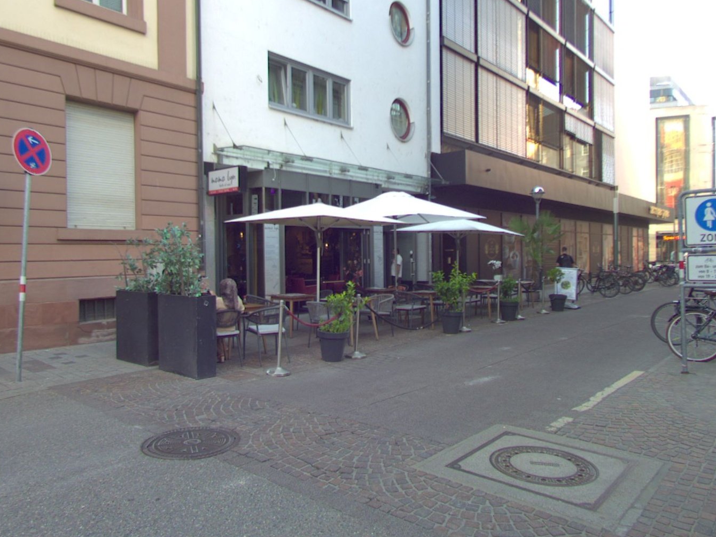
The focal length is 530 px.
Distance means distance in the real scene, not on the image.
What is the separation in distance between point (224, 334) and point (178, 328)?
2.32 ft

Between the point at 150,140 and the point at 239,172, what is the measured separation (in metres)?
1.74

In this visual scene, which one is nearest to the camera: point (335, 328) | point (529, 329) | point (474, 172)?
point (335, 328)

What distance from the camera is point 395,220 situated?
11.6 metres

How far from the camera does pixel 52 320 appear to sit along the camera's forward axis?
8.37m

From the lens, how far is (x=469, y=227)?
12.6 metres

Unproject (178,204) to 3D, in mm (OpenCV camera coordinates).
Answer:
(-3496, -1203, 10189)

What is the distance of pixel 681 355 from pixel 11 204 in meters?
9.96

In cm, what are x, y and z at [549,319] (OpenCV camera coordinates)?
(473, 122, 1352)

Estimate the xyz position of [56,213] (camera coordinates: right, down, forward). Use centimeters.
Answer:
(-492, -86, 843)

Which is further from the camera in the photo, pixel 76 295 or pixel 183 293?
pixel 76 295

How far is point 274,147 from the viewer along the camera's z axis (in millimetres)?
12164

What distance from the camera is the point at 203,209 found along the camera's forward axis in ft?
34.8

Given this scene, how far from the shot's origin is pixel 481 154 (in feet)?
66.8

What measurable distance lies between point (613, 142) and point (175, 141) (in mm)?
29809

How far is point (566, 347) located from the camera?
903 cm

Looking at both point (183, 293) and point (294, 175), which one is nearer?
point (183, 293)

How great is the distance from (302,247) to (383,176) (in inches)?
249

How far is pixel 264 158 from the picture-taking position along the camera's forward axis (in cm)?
1192

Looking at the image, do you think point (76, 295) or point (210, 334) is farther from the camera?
point (76, 295)

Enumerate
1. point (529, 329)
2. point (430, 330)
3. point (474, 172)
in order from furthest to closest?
point (474, 172) > point (529, 329) > point (430, 330)

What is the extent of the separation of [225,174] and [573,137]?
2254cm

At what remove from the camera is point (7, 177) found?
25.8 ft
